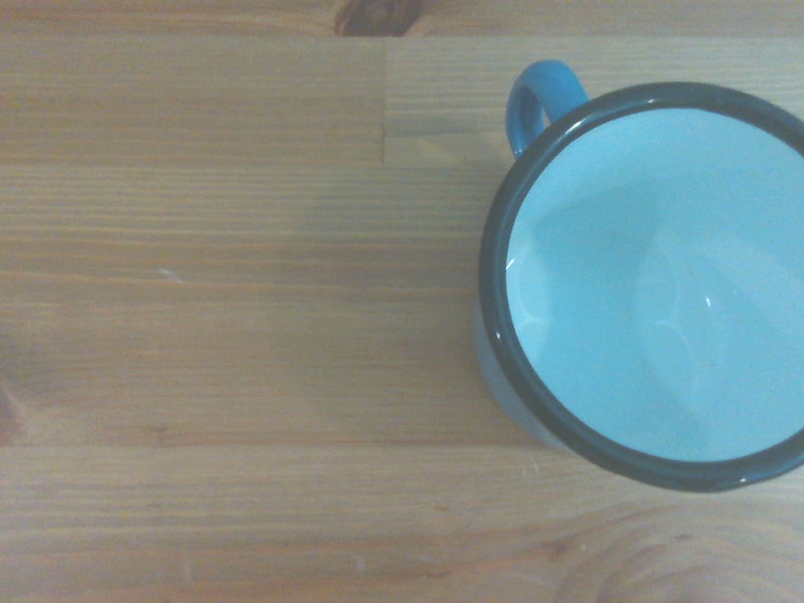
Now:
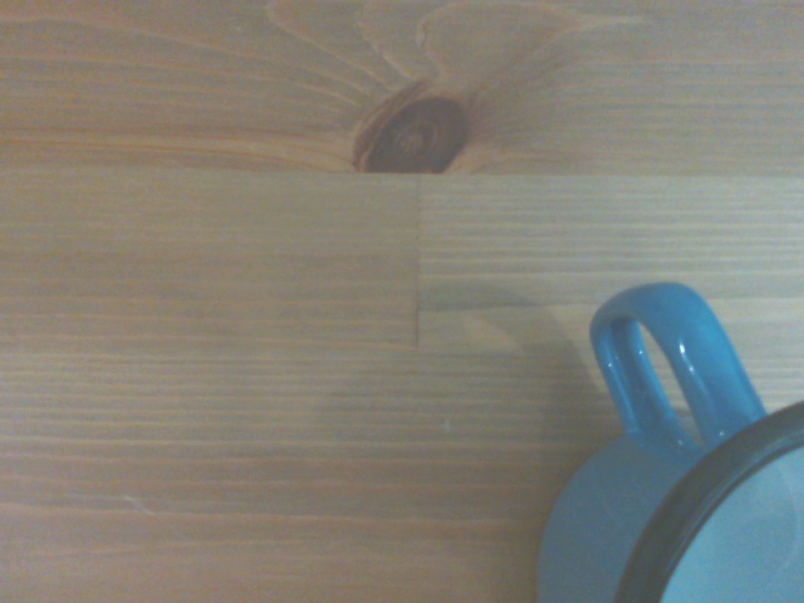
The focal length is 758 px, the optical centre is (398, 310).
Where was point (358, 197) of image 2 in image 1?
[338, 54]
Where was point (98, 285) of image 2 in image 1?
[142, 119]
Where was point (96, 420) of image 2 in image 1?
[140, 215]
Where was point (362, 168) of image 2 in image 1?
[341, 34]
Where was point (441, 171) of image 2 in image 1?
[401, 35]
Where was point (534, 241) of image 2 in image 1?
[472, 85]
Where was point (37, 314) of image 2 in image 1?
[96, 140]
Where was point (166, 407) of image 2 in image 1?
[193, 207]
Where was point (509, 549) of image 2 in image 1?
[452, 308]
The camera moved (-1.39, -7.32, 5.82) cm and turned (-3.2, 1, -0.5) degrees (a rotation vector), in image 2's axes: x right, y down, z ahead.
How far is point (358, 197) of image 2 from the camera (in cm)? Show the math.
Same point in image 1: (338, 54)
Lens distortion: small
Without the rotation = (338, 54) rotated by (3.2, -1, 0.5) degrees = (326, 5)
Parallax in y = 5 - 197 = -192 px
Pixels from centre = 5 - 310 = -305 px
Depth = (focal length · move down - pixels from centre · move ahead) / parallax = (758 · (-7.32) - (-305) · 5.82) / (-192) = (-5548.56 - (-1775.1)) / (-192) = -3773.46 / (-192) = 19.7 cm
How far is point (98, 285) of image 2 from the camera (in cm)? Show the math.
Same point in image 1: (142, 119)
Lens distortion: small
Without the rotation = (142, 119) rotated by (3.2, -1, 0.5) degrees = (125, 70)
Parallax in y = 70 - 285 = -215 px
Pixels from centre = 70 - 310 = -240 px
Depth = (focal length · move down - pixels from centre · move ahead) / parallax = (758 · (-7.32) - (-240) · 5.82) / (-215) = (-5548.56 - (-1396.8)) / (-215) = -4151.76 / (-215) = 19.3 cm
